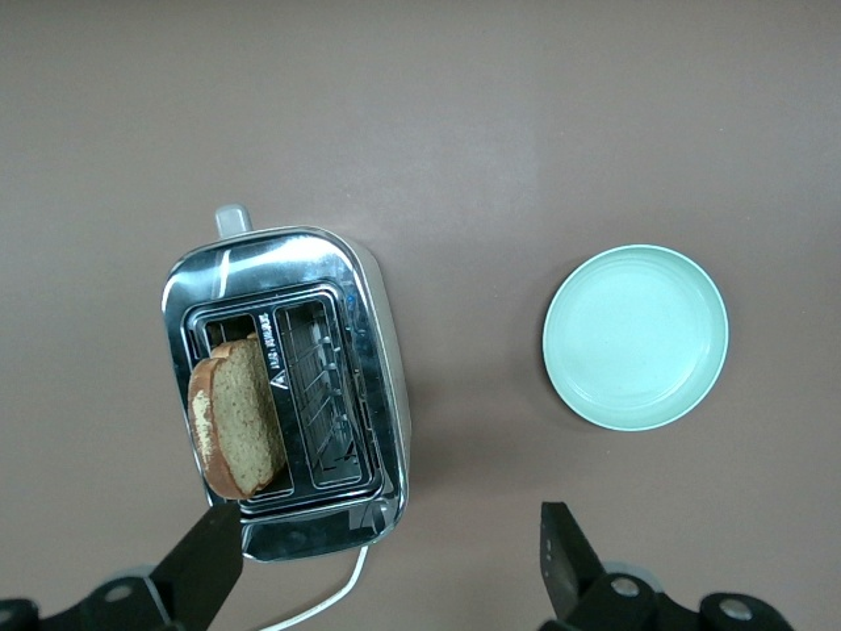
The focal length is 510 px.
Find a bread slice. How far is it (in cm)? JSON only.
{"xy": [231, 414], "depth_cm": 34.6}
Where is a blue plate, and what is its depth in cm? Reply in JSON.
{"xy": [635, 331], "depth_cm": 55.0}
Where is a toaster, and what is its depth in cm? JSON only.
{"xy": [302, 288], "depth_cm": 36.1}
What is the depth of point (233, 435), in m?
0.343
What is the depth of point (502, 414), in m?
0.565
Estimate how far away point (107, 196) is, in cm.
53.2
